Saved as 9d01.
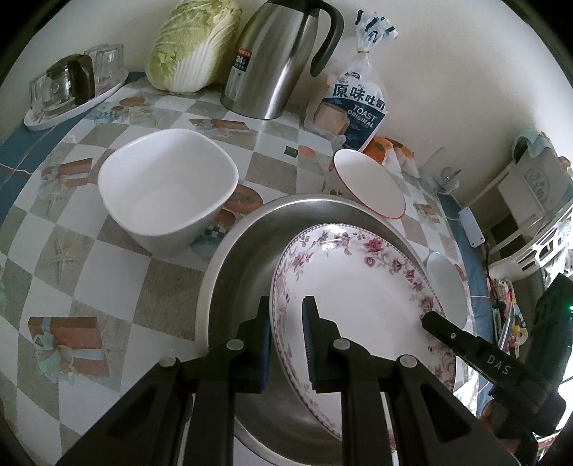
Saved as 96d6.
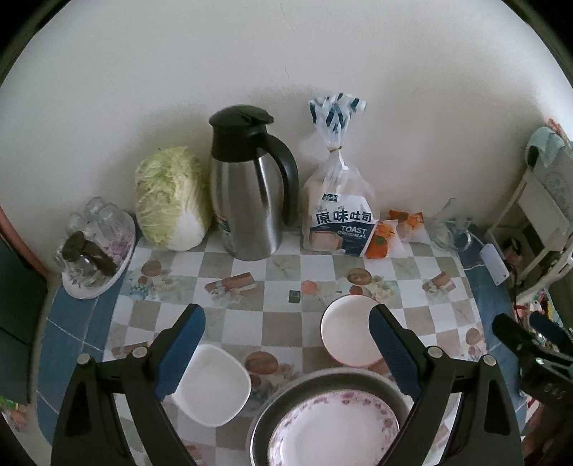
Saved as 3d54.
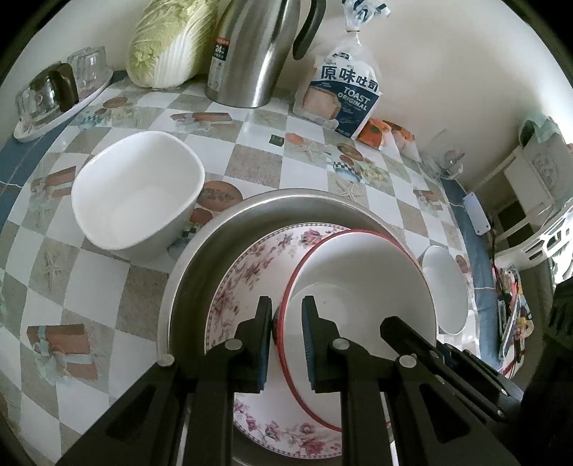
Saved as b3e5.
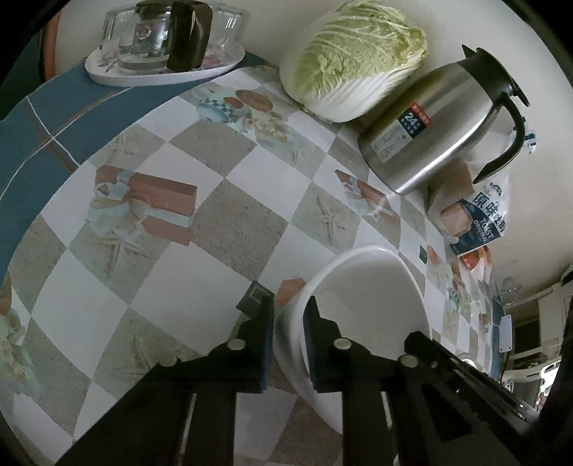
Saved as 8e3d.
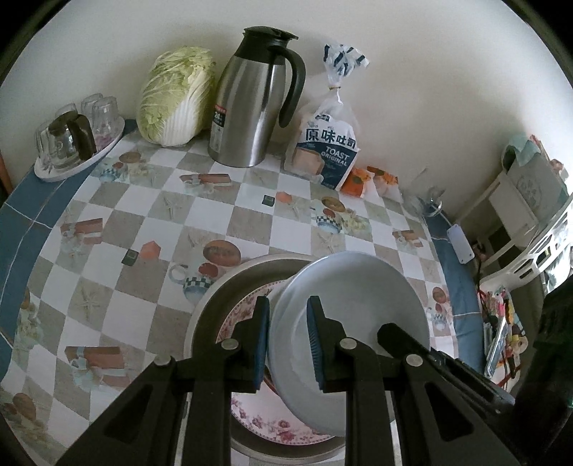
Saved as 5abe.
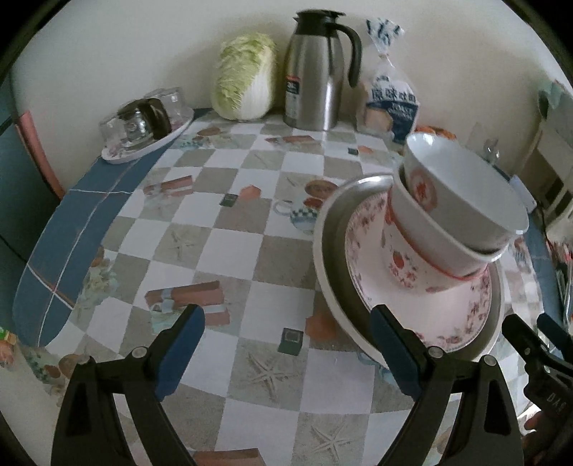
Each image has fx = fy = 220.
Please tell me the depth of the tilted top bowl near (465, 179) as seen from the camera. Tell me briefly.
14.1 cm or so.
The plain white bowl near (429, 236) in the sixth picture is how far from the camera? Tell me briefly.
The plain white bowl near (429, 236) in the sixth picture sits about 11.6 cm away.
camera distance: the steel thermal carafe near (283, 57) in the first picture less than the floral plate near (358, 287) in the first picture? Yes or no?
no
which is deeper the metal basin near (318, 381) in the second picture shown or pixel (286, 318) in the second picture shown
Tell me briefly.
Looks like pixel (286, 318) in the second picture shown.
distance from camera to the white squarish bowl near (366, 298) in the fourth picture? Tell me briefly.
Approximately 16.1 cm.
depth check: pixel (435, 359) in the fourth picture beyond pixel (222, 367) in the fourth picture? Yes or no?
yes
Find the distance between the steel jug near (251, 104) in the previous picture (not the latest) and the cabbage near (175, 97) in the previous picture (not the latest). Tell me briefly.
Estimated: 13.3 cm.
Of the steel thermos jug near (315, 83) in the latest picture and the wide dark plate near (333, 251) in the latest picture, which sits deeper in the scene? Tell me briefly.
The steel thermos jug, it's more distant.
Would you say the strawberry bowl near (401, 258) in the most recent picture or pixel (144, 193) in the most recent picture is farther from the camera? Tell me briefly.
Pixel (144, 193) in the most recent picture.
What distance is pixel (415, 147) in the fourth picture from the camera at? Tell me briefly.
It's roughly 23.2 cm from the lens.
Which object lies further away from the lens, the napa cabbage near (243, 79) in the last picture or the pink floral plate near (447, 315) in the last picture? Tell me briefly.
The napa cabbage is further.
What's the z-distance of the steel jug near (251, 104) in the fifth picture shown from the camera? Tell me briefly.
Close to 31.1 cm.
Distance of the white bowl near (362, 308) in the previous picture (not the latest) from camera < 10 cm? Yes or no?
no
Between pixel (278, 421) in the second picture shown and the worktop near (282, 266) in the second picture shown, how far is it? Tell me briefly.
Close to 27.8 cm.
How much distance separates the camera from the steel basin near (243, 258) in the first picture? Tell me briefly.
Roughly 14.0 cm from the viewpoint.
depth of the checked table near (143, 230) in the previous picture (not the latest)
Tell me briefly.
Maybe 27.2 cm.
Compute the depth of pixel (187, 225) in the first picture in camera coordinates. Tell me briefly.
13.1 cm.
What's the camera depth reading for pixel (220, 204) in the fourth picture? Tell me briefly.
That's 16.0 cm.
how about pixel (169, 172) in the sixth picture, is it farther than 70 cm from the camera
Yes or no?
no
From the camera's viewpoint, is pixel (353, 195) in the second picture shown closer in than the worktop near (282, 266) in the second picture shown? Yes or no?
yes
